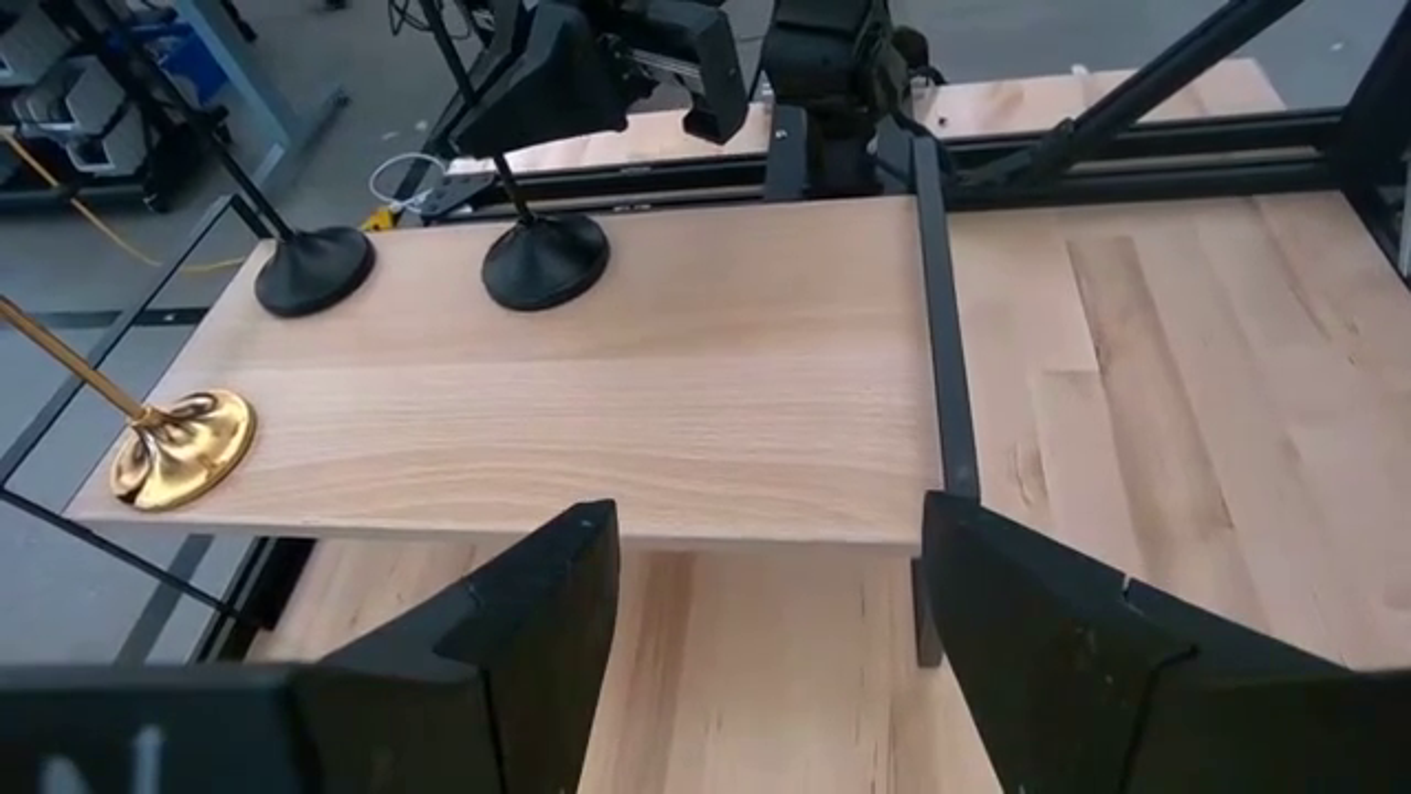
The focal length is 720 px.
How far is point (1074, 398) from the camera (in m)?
0.448
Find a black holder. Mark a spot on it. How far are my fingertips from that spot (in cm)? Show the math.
Where the fingertips would meet: at (777, 529), depth ≈ 11.0 cm
Black holder: at (543, 261), depth ≈ 36.2 cm
Forward = object depth − fingertip depth = 36.2 − 11.0 = 25.2 cm
Right of the fingertips ≈ -9.5 cm
Down from the fingertips ≈ -9.1 cm
Total distance = √(forward² + right² + down²) = √(25.2² + (-9.5)² + (-9.1)²) = 28.4 cm
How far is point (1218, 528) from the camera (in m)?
0.384
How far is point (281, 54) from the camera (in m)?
3.113
